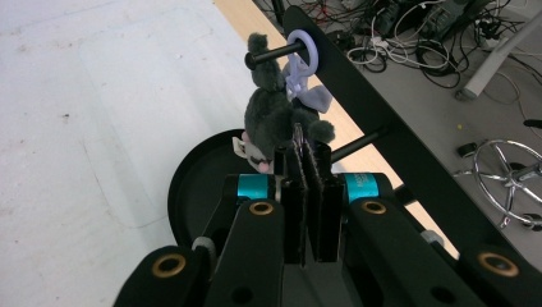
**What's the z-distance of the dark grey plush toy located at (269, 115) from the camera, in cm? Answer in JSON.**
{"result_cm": 20.3}

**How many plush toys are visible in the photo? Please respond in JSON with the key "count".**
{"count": 1}

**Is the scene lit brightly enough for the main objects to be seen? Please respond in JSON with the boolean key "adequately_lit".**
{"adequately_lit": true}

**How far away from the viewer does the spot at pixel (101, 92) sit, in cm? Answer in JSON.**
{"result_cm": 34.1}

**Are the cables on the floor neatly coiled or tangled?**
Loosely tangled

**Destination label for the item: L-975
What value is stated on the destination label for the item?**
The destination label states L-975.

